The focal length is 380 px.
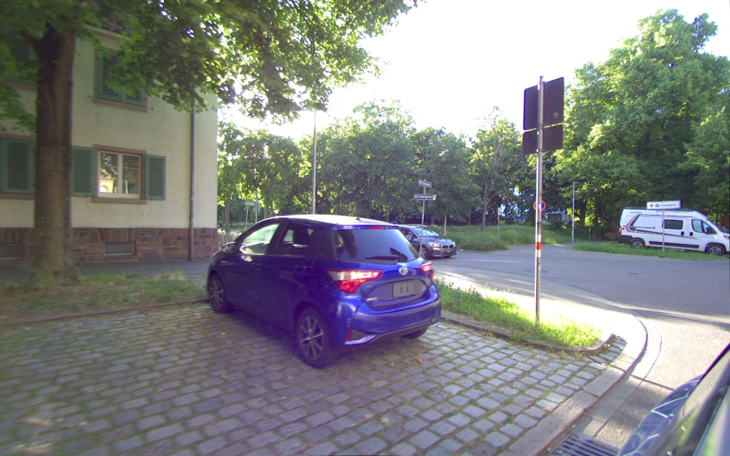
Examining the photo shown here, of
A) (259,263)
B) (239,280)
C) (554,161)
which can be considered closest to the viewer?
(259,263)

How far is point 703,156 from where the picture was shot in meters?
22.4

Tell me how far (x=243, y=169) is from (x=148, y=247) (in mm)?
13944

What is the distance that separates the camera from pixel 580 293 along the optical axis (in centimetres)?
859

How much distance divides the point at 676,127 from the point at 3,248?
140ft

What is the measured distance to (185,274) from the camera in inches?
341

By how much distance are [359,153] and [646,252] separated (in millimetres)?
22393

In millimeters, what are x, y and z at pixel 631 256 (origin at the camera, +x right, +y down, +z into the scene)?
(13647, 1583, 18966)

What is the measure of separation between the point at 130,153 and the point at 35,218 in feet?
19.0

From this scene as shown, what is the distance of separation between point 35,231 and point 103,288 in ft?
4.63

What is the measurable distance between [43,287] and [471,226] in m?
38.7

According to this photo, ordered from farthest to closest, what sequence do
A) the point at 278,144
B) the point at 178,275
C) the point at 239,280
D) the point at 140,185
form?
the point at 278,144 → the point at 140,185 → the point at 178,275 → the point at 239,280

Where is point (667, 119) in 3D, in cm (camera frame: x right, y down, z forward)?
(2276, -745, 2799)

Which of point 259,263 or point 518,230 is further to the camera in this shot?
point 518,230

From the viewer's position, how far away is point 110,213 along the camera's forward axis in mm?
11131

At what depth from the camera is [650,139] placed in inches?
1231

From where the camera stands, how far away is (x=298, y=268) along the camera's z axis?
4.06 m

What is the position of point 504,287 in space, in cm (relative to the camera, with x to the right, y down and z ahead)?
(342, 145, 893)

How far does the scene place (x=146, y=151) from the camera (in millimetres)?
11696

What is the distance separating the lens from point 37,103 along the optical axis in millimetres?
6325

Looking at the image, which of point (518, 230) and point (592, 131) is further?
point (518, 230)

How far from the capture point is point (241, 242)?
5.29 m

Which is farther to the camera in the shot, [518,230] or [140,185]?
[518,230]
